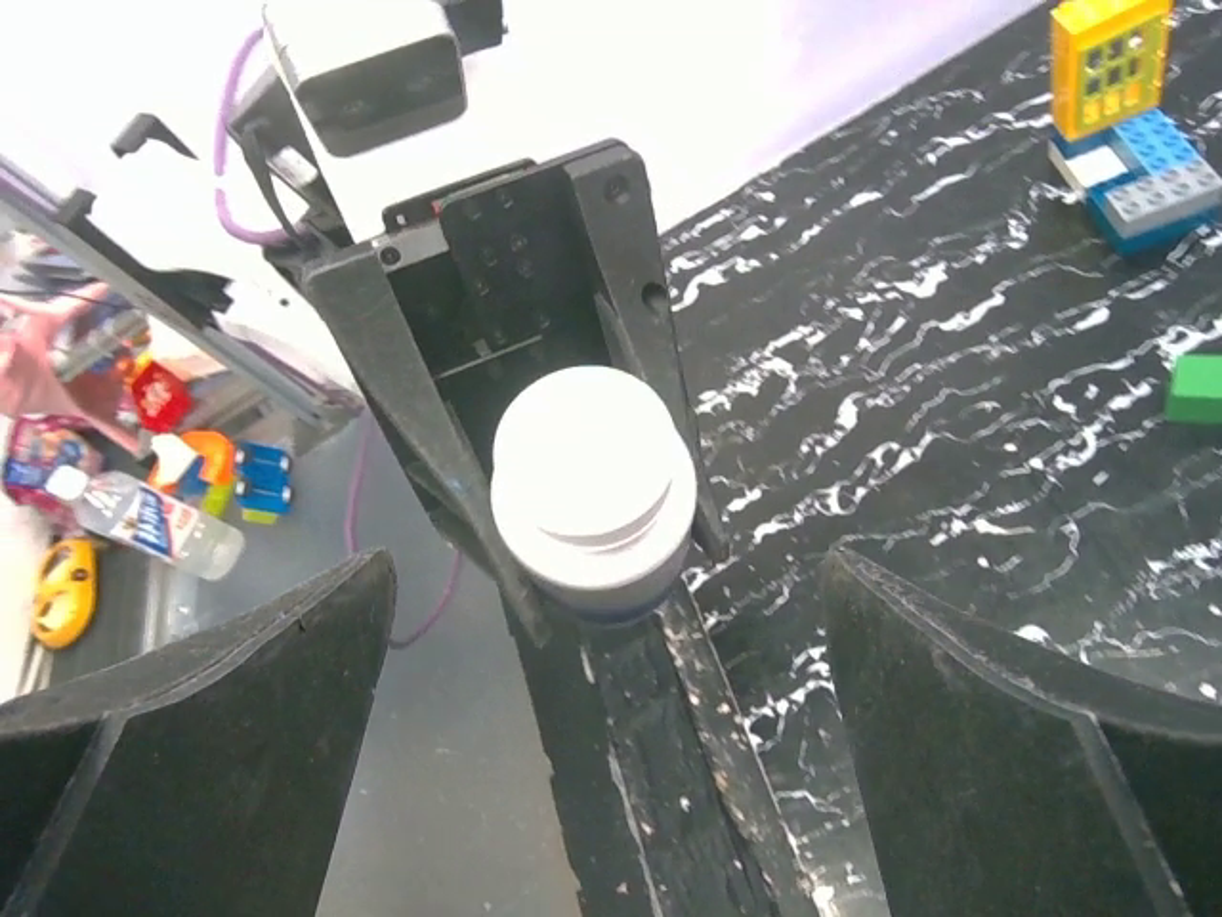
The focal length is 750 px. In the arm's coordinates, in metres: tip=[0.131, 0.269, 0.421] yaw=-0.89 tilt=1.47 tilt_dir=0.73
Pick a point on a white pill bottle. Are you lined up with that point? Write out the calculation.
White pill bottle: at (592, 459)
Spot straight below the gripper: (890, 834)
Error right in the image ≈ -0.002 m
Error up in the image ≈ 0.025 m
Image right, in the arm's axes = (cos(yaw), sin(yaw)) = (cos(-0.89), sin(-0.89)) = (0.629, -0.777)
Image up, in the arm's axes = (-sin(yaw), cos(yaw)) = (0.777, 0.629)
Move = error right * image right + error up * image up = -0.002 * (0.629, -0.777) + 0.025 * (0.777, 0.629) = (0.018, 0.017) m
New position = tip + move = (0.131, 0.269) + (0.018, 0.017) = (0.149, 0.286) m
Length of the move = sqrt(0.018^2 + 0.017^2) = 0.025 m
Lined up (within 0.02 m)? 0.025 >= 0.02, so no
